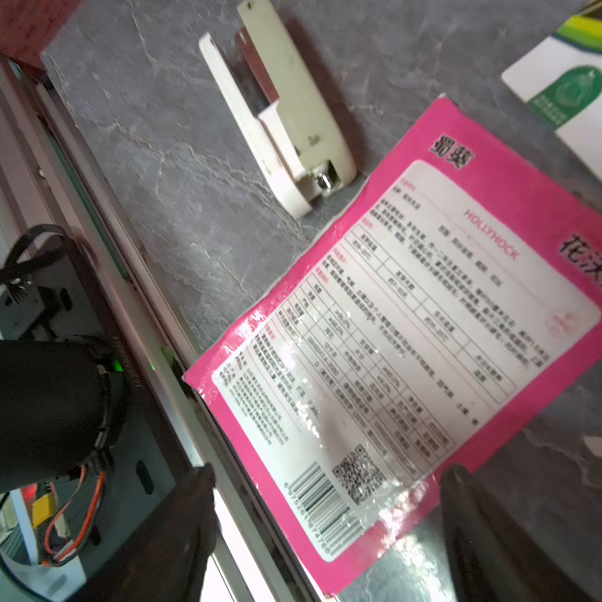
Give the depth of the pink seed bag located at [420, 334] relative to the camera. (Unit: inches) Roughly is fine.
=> 5 in
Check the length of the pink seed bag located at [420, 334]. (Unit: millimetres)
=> 173 mm
